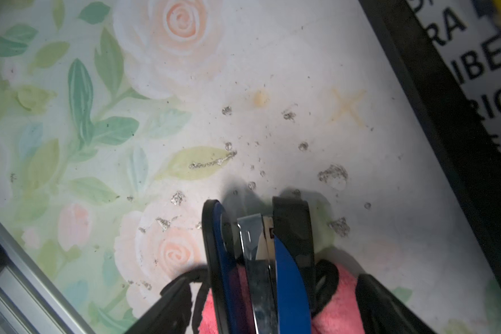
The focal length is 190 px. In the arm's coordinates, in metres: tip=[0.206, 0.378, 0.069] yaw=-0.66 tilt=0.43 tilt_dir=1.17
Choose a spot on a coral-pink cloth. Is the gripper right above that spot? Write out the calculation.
Coral-pink cloth: at (338, 323)
Going straight down, the gripper lands at: (275, 262)
Gap right in the image ~ 0.042 m
Gap up in the image ~ -0.042 m
Image right, in the arm's axes = (cos(yaw), sin(yaw)) = (cos(-0.66), sin(-0.66)) = (0.790, -0.613)
Image up, in the arm's axes = (-sin(yaw), cos(yaw)) = (0.613, 0.790)
Move = gap right * image right + gap up * image up = 0.042 * (0.790, -0.613) + (-0.042) * (0.613, 0.790) = (0.007, -0.059) m
Target = tip + move = (0.206, 0.378) + (0.007, -0.059) = (0.213, 0.319) m
Length of the move = sqrt(0.007**2 + (-0.059)**2) = 0.059 m
Lined up (within 0.02 m)? 0.059 >= 0.02, so no
